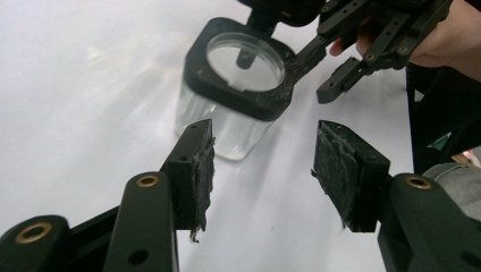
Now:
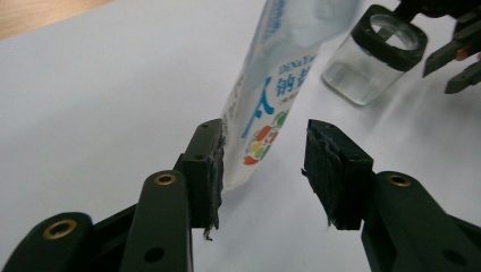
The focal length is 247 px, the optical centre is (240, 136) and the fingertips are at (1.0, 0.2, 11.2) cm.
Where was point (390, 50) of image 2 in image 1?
[242, 98]
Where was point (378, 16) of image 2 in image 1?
[226, 35]
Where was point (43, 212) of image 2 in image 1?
out of view
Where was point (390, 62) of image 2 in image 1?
[252, 114]
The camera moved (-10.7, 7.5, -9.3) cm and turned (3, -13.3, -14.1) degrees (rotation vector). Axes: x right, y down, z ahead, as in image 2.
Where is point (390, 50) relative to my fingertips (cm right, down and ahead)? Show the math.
In image 1: (242, 98)
Lens distortion: small
Without the rotation = (242, 98) rotated by (-3, 13.3, 14.1) degrees = (308, 119)
Parallax in x = 308 − 390 = -82 px
Pixels from centre = 308 − 240 = 68 px
Depth = (focal length × move right − pixels from centre × move ahead) ÷ parallax = (247 × (-10.7) − 68 × (-9.3)) ÷ (-82) = (-2642.9 − (-632.4)) ÷ (-82) = -2010.5 ÷ (-82) = 24.5 cm
Right of the camera ≈ 15.1 cm
Down from the camera ≈ -8.6 cm
From the fingertips = (right, down, depth) − fingertips = (15.1, -8.6, 24.5) − (1.0, 0.2, 11.2) = (14.1, -8.8, 13.3) cm
If I closed now, would that point be between the fingertips? no
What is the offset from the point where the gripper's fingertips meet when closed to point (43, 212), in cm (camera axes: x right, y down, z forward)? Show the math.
In image 1: out of view, so can't triangulate
Estimated depth ≈ 17.6 cm
Right of the camera ≈ -14.2 cm
Down from the camera ≈ 5.5 cm
From the fingertips = (right, down, depth) − fingertips = (-14.2, 5.5, 17.6) − (1.0, 0.2, 11.2) = (-15.2, 5.3, 6.4) cm
If I closed now, would that point be between the fingertips? no
